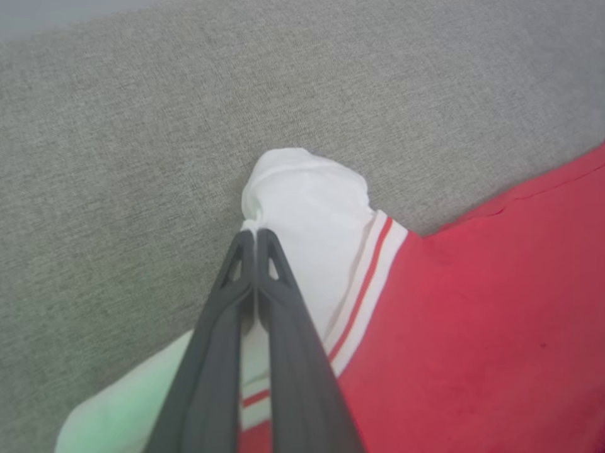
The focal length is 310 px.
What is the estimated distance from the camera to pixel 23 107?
0.414ft

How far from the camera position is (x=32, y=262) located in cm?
11.4

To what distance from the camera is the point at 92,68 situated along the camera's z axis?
0.140 meters

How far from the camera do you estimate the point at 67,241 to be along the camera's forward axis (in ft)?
0.393

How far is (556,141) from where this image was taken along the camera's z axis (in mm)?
227

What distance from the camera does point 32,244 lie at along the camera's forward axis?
11.6cm

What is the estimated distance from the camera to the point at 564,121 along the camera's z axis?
23.5cm

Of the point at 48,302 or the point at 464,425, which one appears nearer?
the point at 48,302

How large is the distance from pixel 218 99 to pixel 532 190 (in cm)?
20.1

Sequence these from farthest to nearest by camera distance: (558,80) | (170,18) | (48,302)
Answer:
(558,80)
(170,18)
(48,302)

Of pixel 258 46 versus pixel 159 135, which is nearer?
pixel 159 135

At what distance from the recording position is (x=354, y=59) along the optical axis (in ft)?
0.611

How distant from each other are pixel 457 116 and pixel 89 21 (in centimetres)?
22.2

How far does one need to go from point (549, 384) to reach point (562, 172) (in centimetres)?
13.6

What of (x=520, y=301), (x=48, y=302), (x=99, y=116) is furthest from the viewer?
(x=520, y=301)

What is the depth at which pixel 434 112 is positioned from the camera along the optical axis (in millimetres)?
195

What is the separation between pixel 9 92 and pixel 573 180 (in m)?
0.340

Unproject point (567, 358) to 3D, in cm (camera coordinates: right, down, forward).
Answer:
(15.4, 7.7, 18.9)

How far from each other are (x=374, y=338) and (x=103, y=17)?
0.719 feet

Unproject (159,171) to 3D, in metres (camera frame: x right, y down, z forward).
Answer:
(-0.067, -0.026, 0.137)

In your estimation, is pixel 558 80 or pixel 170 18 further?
pixel 558 80

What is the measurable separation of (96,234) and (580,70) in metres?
0.370

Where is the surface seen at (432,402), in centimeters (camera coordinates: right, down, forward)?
(6.4, 8.8, 16.0)
